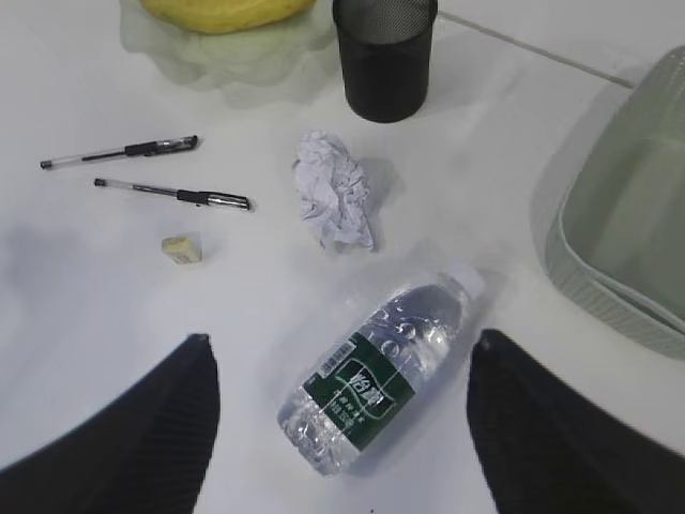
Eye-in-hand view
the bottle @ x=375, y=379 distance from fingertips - 240mm
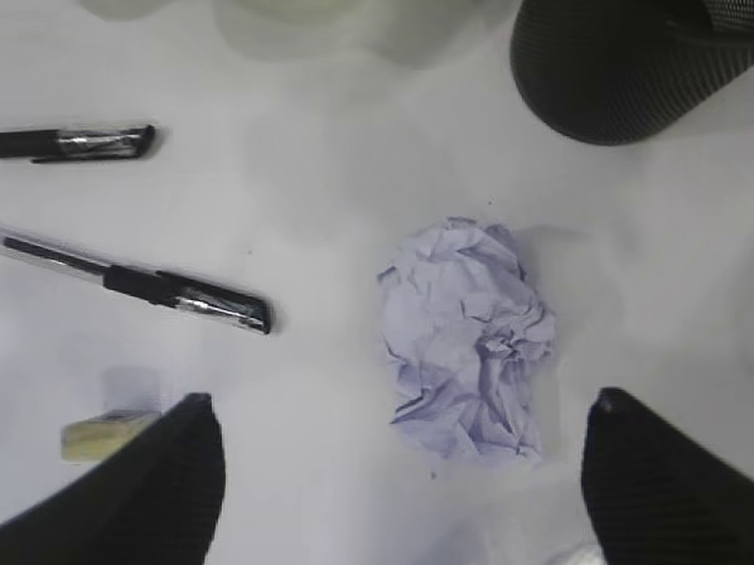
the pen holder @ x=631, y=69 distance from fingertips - 126mm
